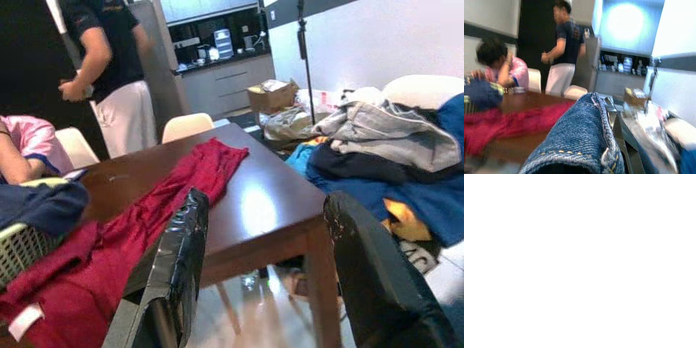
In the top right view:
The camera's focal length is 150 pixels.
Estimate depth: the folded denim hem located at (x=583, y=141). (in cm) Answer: about 6.3 centimetres
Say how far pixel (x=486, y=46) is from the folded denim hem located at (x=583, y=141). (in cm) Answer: about 114.4 centimetres
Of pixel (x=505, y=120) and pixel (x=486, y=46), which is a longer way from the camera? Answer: pixel (x=486, y=46)
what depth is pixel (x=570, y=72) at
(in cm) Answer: about 148.0 centimetres
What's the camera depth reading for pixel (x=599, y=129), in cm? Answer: about 7.0 centimetres
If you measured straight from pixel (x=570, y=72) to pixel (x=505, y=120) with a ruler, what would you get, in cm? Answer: about 100.7 centimetres
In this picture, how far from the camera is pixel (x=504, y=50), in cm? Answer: about 106.0 centimetres
